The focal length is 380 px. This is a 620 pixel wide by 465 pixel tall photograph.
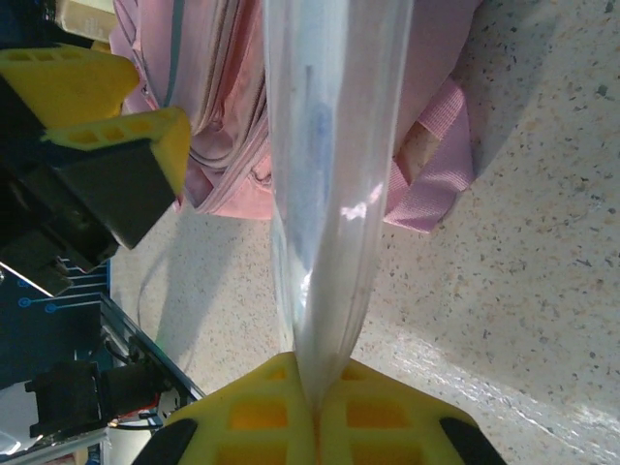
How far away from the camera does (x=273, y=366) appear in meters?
0.083

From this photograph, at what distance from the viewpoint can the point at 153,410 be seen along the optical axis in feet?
1.758

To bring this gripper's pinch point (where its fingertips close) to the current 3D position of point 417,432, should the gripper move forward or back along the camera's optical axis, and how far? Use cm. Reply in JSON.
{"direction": "back", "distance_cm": 3.4}

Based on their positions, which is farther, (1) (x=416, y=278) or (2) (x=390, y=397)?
(1) (x=416, y=278)

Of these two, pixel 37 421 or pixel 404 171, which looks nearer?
pixel 404 171

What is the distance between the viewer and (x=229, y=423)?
6.6 cm

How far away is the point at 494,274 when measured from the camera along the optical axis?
0.181m

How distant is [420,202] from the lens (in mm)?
200

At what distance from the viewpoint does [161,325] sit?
517 millimetres

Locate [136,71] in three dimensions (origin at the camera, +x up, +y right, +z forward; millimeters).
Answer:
(95, -101, 217)

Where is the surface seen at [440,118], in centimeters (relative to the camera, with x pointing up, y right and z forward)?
(6.1, 6.7, 19.5)

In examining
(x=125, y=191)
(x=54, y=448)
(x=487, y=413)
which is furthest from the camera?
(x=54, y=448)

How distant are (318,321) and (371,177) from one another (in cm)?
3.4

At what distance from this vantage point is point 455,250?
196 mm

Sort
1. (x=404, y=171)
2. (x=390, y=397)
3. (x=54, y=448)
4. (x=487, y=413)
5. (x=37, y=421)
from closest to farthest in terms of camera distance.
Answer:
(x=390, y=397) → (x=487, y=413) → (x=404, y=171) → (x=37, y=421) → (x=54, y=448)

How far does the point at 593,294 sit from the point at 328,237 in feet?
0.434

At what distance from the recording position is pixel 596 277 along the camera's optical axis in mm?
151

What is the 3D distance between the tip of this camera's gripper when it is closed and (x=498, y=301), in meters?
0.124

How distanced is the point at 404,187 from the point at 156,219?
132 millimetres

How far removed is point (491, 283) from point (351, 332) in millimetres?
126

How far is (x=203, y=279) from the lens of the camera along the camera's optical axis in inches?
16.21

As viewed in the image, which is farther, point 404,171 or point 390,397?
point 404,171

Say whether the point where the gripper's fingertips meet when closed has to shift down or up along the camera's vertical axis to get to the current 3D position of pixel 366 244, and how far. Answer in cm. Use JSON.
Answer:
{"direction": "up", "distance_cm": 3.3}

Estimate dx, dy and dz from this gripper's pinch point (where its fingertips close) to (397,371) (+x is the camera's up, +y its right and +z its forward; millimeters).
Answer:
(-46, 50, 133)

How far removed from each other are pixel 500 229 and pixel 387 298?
0.259 ft

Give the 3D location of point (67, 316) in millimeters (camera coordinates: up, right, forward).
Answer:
(-156, -475, 731)

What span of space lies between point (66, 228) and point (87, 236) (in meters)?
0.013
